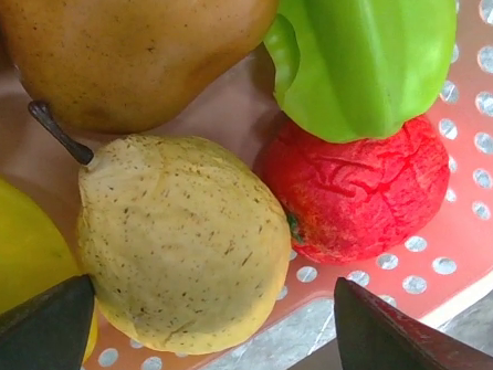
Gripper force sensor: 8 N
[request] Is my end effector aligned on the brown pear at (128, 30) inside 5 centimetres? (Y/N)
[reply] N
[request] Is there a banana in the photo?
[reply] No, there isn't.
[request] How far are the gripper fingertips from the pale pear at (182, 244)? Roughly is fine. Don't use digits.
[reply] three centimetres
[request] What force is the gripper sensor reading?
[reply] The gripper force sensor reads 8 N.
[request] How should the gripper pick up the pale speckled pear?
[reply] Close gently around its wide body and avoid pulling on the stem.
[request] How far away from the fingertips is the green fruit at (365, 45)? Roughly is fine. Don't use digits.
[reply] eight centimetres
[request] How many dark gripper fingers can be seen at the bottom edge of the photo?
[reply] Two dark gripper fingers can be seen.
